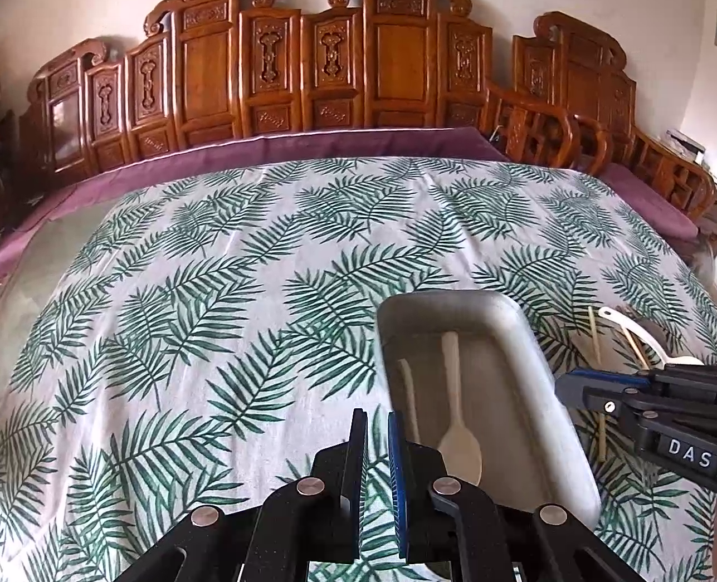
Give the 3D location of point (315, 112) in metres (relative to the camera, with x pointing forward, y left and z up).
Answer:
(1.126, 0.163, 0.653)

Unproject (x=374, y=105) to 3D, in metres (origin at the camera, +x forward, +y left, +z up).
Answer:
(1.126, -0.049, 0.683)

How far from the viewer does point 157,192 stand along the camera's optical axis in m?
0.564

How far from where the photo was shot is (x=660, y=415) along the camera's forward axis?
91 millimetres

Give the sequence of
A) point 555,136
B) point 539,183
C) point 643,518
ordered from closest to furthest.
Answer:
1. point 643,518
2. point 539,183
3. point 555,136

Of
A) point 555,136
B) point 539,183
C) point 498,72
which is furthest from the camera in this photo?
point 498,72

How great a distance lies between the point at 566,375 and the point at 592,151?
942 mm

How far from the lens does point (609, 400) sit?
128mm

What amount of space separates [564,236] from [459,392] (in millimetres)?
347

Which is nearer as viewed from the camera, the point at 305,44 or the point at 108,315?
the point at 108,315

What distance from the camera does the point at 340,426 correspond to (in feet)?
0.801

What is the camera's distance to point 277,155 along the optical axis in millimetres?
957

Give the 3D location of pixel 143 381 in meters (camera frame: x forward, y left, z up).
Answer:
(0.269, 0.204, -0.078)

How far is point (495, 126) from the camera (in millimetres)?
1090

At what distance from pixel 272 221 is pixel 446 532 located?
1.460ft

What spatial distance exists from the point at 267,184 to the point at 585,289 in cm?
50.2

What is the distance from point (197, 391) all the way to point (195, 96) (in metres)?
1.220

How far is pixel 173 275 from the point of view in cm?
38.0

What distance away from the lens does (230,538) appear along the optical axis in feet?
0.196

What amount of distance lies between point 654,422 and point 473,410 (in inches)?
6.70

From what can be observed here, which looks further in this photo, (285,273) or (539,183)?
(539,183)

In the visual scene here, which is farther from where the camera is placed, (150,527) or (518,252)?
(518,252)

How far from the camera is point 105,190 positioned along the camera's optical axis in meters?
0.919
